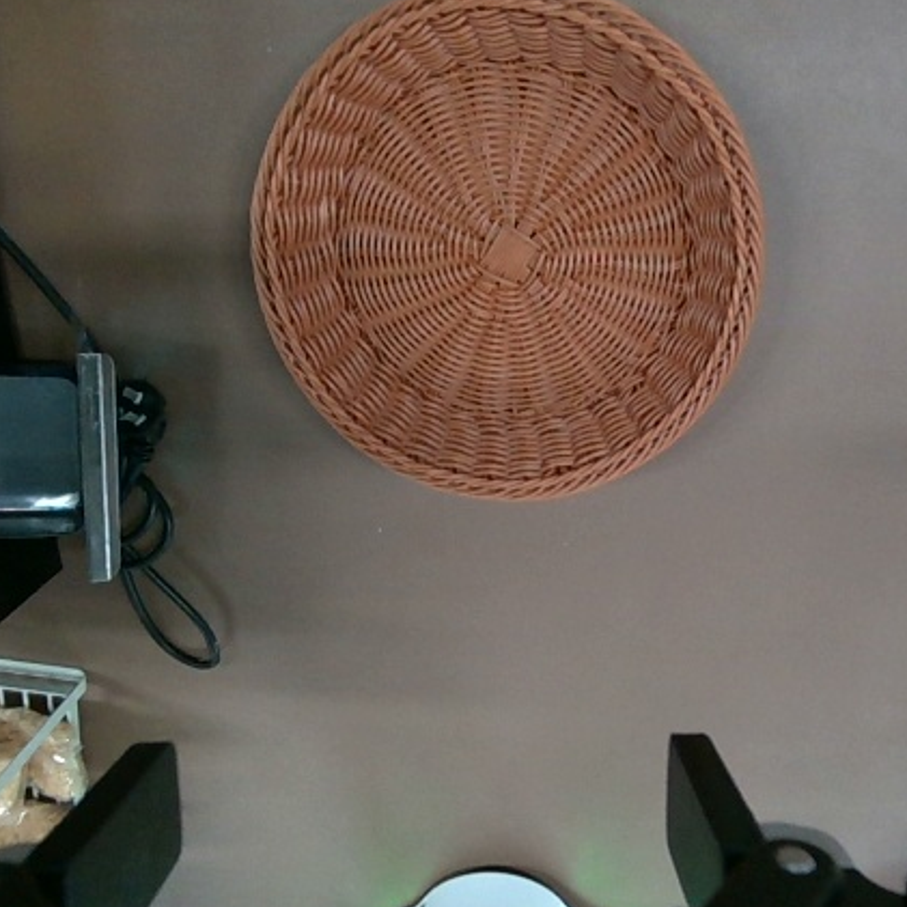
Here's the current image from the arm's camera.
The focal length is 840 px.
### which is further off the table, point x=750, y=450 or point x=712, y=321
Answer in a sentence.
Point x=712, y=321 is higher.

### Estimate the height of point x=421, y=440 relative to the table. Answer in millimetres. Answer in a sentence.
It's 38 mm up.

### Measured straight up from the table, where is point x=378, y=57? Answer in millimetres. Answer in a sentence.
Its height is 41 mm.

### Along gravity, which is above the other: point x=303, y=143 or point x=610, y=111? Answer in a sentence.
Point x=303, y=143 is higher.

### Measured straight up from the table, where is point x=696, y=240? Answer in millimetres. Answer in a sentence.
Its height is 24 mm.

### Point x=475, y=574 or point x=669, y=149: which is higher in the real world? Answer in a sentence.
It's point x=669, y=149.

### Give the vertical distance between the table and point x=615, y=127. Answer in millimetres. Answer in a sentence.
Its height is 15 mm.

